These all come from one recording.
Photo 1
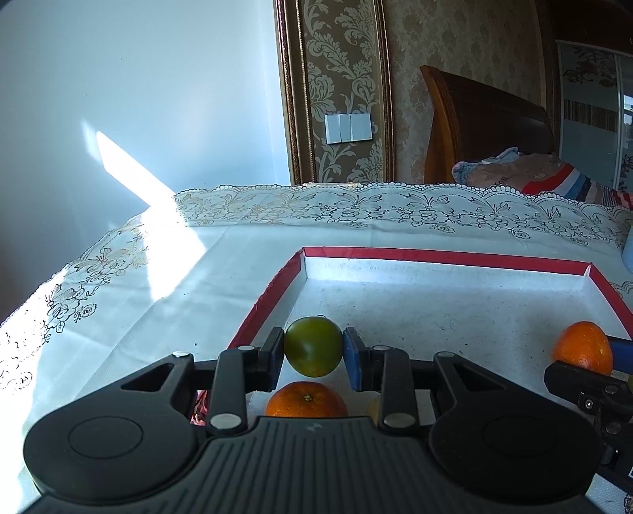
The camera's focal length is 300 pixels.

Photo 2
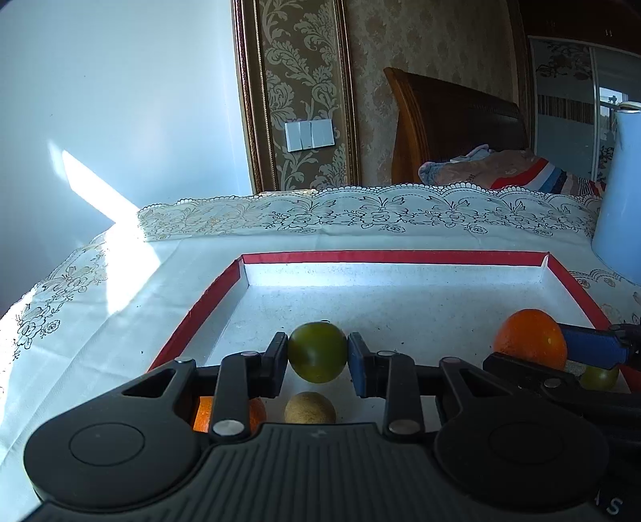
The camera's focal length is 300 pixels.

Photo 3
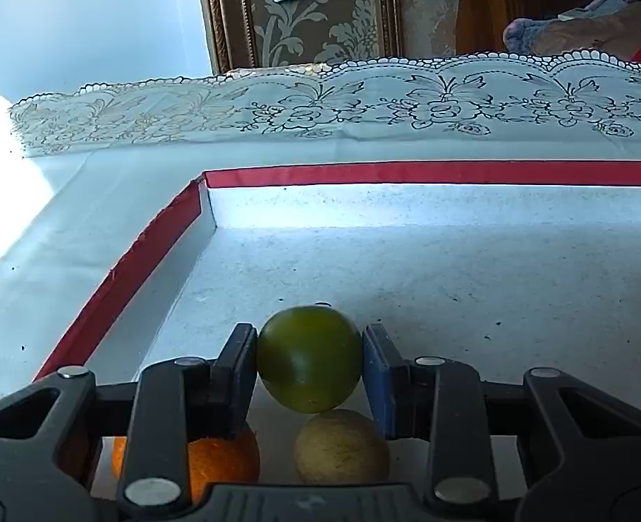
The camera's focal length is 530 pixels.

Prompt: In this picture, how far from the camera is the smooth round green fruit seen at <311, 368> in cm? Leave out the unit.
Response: 14.8

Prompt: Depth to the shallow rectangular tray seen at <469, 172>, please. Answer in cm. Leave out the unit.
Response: 26.2

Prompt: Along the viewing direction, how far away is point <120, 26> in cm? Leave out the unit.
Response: 74.1

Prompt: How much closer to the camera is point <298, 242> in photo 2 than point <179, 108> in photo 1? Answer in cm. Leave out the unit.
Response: 27.8

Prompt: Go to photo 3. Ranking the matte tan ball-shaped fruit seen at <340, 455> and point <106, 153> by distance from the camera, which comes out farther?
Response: point <106, 153>

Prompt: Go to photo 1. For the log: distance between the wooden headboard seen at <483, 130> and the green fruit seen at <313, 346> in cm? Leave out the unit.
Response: 141.5

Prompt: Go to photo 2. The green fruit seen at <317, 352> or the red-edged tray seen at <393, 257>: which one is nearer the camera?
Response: green fruit

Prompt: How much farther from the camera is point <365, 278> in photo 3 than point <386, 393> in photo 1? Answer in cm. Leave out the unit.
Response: 17.0

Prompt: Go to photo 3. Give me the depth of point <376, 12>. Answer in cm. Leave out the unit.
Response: 93.8

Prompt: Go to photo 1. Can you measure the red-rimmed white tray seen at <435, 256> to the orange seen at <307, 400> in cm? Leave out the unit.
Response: 18.5

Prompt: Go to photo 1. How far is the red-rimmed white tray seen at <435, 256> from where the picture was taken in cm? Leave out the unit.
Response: 25.9

